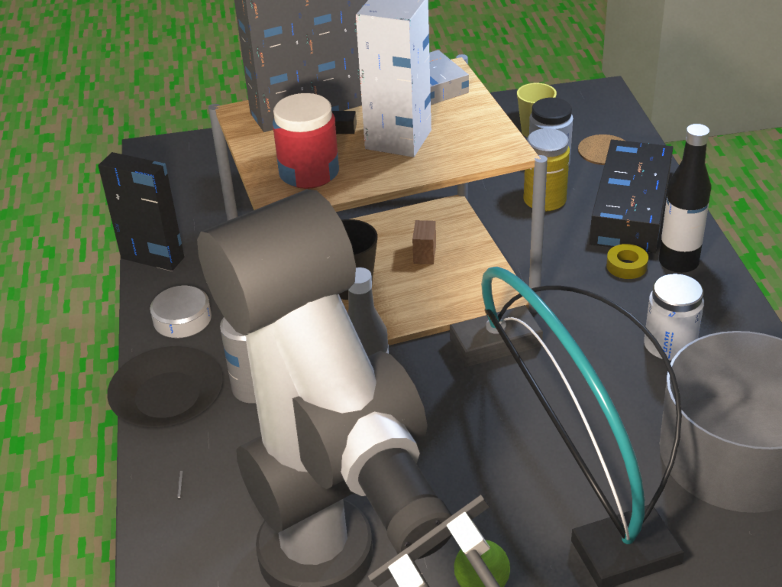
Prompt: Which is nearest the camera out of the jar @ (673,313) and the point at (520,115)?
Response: The jar @ (673,313)

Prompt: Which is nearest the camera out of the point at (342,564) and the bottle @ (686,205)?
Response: The point at (342,564)

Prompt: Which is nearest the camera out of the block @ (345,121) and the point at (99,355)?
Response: The block @ (345,121)

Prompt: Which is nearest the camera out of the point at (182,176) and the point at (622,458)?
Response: The point at (622,458)

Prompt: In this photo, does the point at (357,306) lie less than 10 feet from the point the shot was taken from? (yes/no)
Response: Yes

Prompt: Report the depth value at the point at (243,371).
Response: 5.0 feet

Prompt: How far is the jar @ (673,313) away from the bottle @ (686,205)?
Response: 0.7 feet

